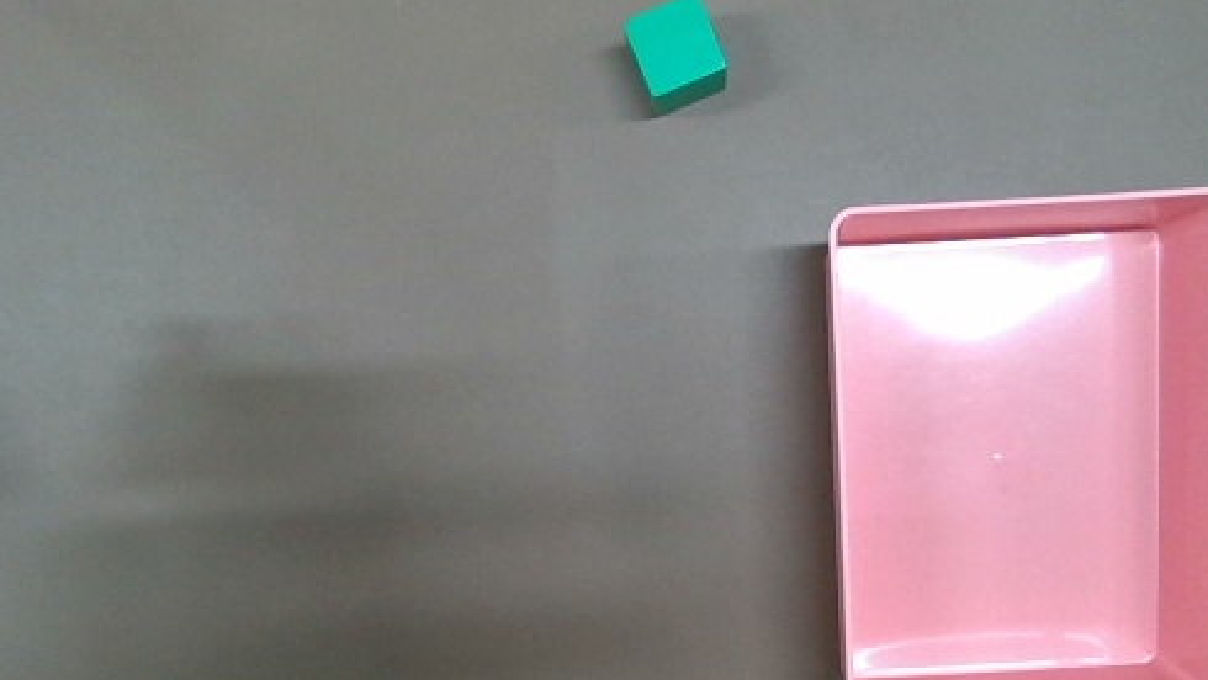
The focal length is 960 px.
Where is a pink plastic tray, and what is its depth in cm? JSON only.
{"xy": [1044, 358], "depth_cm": 64.0}
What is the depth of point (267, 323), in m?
0.645
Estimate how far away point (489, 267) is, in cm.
63.8
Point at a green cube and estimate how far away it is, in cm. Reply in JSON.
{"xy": [671, 38], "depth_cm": 57.0}
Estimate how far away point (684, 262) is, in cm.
63.6
